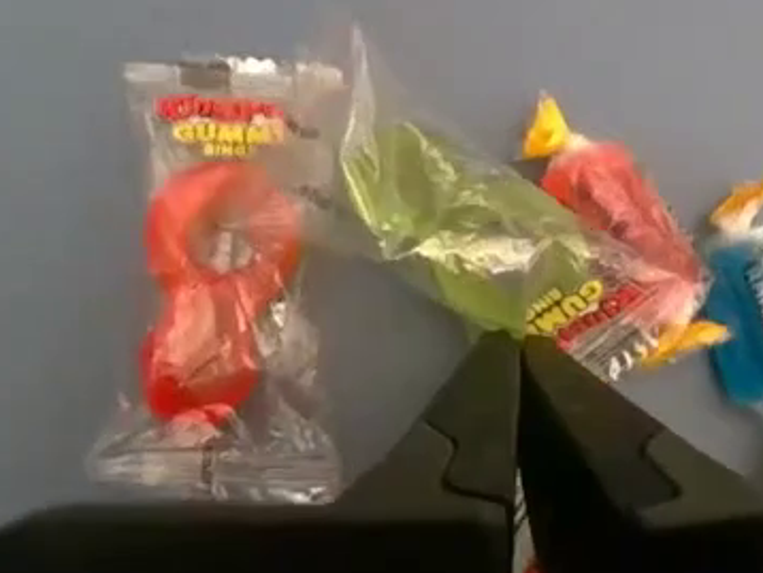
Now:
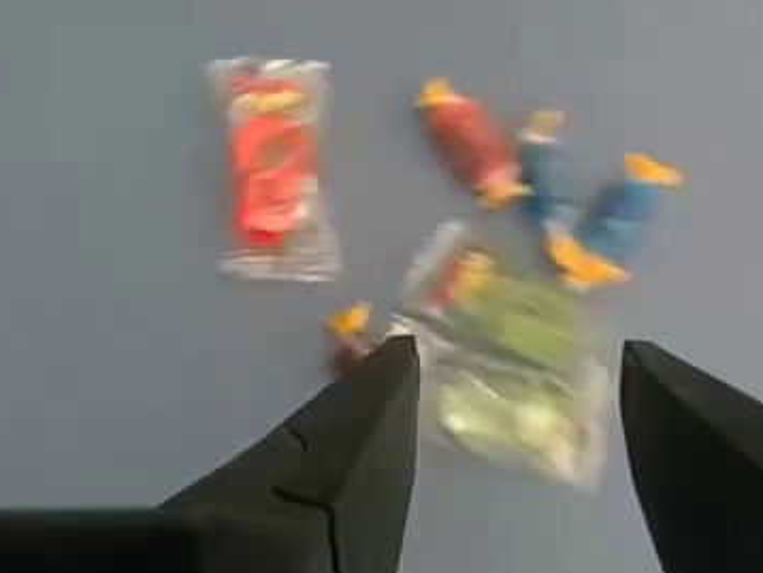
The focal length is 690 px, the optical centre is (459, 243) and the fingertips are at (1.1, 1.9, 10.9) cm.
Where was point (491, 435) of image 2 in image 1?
out of view
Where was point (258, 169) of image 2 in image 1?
[190, 271]
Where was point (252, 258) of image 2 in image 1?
[159, 454]
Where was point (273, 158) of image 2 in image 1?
[222, 252]
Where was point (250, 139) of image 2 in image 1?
[179, 209]
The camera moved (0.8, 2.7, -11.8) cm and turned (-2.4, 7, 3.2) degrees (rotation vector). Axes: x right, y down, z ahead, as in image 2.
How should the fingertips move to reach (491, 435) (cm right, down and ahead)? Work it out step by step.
Match in image 1: out of view, so can't triangulate
Depth by eye ≈ 21.8 cm
Right of the camera = (x − centre x) × depth ÷ focal length = (491 − 459) × 21.8 ÷ 690 = 1.0 cm
Down from the camera = (y − centre y) × depth ÷ focal length = (435 − 243) × 21.8 ÷ 690 = 6.1 cm
Offset = (right, down, depth) − fingertips = (1.0, 6.1, 21.8) − (1.1, 1.9, 10.9) = (-0.1, 4.2, 10.9) cm
Is that point where the fingertips would close? no
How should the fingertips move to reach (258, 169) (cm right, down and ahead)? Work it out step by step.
Match in image 1: (190, 271)
Lens distortion: small
Corrected for the turn = (190, 271) rotated by (2.4, -7, -3.2) degrees = (89, 261)
Parallax in x = 89 − 258 = -169 px
Pixels from centre = 89 − 459 = -370 px
Depth = (focal length × move right − pixels from centre × move ahead) ÷ parallax = (690 × 0.8 − (-370) × (-11.8)) ÷ (-169) = (552 − 4366) ÷ (-169) = -3814 ÷ (-169) = 22.6 cm
Right of the camera = (x − centre x) × depth ÷ focal length = (258 − 459) × 22.6 ÷ 690 = -6.6 cm
Down from the camera = (y − centre y) × depth ÷ focal length = (169 − 243) × 22.6 ÷ 690 = -2.4 cm
Offset = (right, down, depth) − fingertips = (-6.6, -2.4, 22.6) − (1.1, 1.9, 10.9) = (-7.7, -4.3, 11.7) cm
Is that point where the fingertips would close? no
